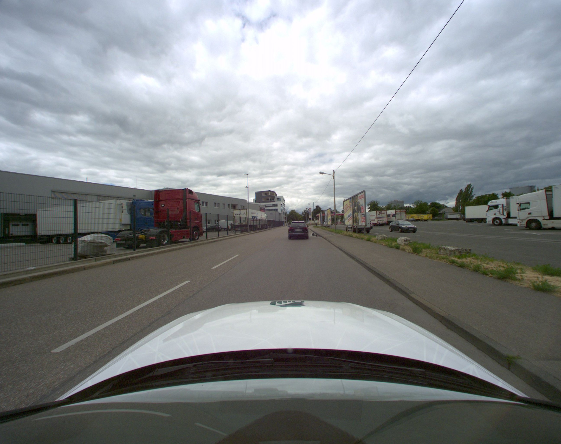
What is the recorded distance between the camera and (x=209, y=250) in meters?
12.0

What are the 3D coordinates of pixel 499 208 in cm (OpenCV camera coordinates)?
(3129, -170, 3056)

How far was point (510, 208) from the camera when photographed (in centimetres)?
3015

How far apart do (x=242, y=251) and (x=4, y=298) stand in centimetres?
775

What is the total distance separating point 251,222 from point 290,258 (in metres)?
24.5

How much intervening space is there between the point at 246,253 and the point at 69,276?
20.4ft

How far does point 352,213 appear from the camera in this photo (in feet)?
65.6

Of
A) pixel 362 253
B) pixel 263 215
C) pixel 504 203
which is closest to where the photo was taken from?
pixel 362 253

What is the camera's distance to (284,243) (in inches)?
593

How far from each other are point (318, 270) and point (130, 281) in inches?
206

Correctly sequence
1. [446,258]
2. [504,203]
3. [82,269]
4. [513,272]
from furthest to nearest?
[504,203] → [82,269] → [446,258] → [513,272]

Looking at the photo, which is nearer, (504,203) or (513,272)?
(513,272)

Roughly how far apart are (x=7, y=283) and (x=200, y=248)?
7.79 metres

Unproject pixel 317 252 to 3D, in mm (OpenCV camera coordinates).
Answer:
(1663, 1557, 10573)

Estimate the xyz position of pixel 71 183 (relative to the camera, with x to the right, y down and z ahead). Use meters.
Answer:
(-36.09, -6.30, 35.63)

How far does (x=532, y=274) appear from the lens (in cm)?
451

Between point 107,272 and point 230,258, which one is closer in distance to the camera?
point 107,272

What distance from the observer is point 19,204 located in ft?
99.8

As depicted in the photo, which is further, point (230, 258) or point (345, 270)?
point (230, 258)

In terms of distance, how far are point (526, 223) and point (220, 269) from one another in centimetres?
3088

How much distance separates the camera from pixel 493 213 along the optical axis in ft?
103

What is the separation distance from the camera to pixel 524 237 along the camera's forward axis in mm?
15953

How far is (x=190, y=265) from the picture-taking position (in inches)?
300
